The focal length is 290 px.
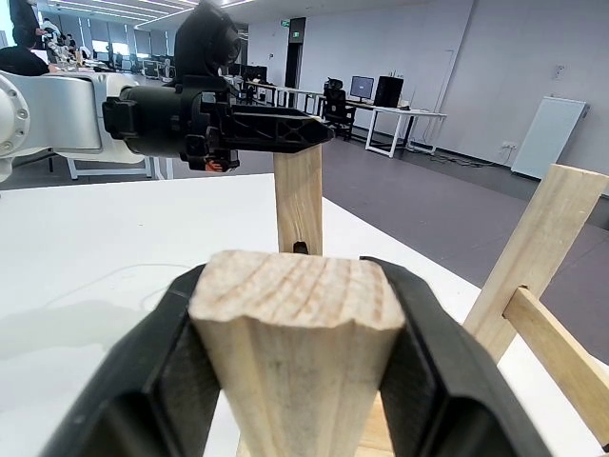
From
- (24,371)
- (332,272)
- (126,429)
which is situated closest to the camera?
(126,429)

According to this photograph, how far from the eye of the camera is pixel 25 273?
0.36 m

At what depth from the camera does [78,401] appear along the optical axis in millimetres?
53

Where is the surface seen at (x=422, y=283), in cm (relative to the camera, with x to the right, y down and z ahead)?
(3.0, 1.0, 7.4)

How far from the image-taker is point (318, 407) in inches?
2.83

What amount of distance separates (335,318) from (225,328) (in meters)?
0.02

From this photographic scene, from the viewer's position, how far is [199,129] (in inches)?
7.43

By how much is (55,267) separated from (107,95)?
28.6 centimetres

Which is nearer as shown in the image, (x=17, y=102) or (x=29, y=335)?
(x=17, y=102)

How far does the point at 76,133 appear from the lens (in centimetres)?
22.3

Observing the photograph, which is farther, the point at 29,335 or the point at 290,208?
the point at 29,335

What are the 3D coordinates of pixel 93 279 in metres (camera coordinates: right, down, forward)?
(-0.270, 0.047, 0.370)

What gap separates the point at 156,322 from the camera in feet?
0.20

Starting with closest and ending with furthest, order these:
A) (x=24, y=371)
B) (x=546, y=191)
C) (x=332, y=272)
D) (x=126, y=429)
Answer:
(x=126, y=429), (x=332, y=272), (x=546, y=191), (x=24, y=371)

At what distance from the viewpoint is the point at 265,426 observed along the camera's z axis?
0.256ft

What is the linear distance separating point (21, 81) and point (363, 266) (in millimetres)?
286

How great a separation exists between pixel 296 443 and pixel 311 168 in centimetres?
13.7

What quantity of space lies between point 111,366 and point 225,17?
22.7cm

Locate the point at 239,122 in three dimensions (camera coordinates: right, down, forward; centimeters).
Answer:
(-4.2, -7.7, 18.5)

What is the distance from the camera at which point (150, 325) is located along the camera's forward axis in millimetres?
61

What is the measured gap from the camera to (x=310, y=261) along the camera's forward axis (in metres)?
0.08

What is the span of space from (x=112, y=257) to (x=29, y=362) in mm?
179

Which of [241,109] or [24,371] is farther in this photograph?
[24,371]
